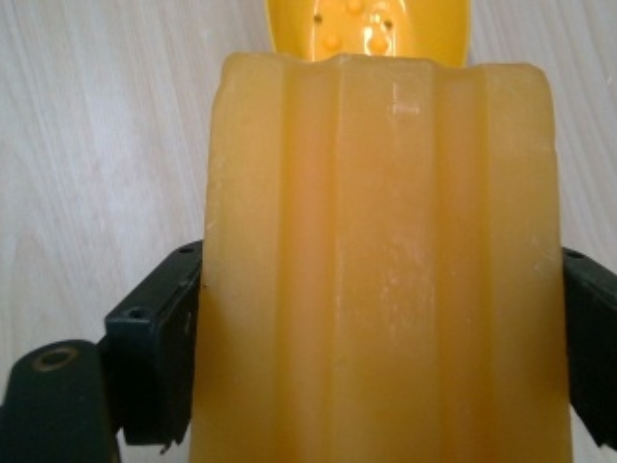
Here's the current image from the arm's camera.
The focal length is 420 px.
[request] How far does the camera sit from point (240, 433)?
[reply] 0.074 m
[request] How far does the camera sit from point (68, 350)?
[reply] 0.066 m
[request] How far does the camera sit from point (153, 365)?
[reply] 0.066 m
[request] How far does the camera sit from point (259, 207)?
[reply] 0.077 m
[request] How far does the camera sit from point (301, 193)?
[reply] 0.077 m
